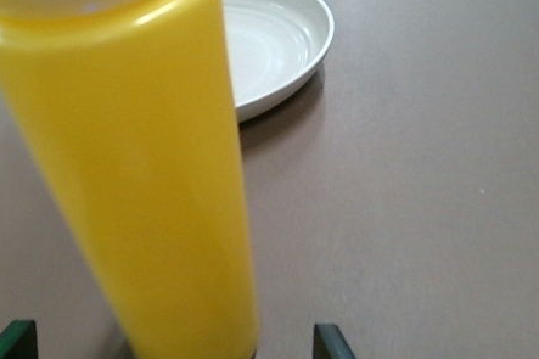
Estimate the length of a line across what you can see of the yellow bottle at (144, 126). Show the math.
Actual span ≈ 4.3 cm
Endpoints: (26, 141), (233, 115)
Apparent span = √((233 - 26)² + (141 - 115)²) = 209 px
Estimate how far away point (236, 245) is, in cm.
12.9
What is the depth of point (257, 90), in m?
0.278
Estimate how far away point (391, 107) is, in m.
0.267
